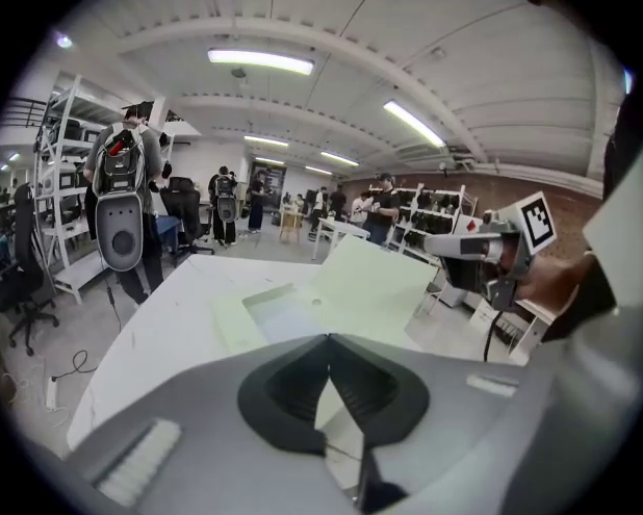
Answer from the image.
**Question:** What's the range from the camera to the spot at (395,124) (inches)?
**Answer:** 88 in.

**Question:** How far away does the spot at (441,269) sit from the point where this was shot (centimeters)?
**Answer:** 236 cm.

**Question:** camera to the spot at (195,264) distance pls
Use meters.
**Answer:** 0.49 m.

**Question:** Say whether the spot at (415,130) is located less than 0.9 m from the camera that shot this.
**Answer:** No.

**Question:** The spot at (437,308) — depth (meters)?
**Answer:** 2.09 m.

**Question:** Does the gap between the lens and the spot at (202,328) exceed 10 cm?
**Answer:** Yes.

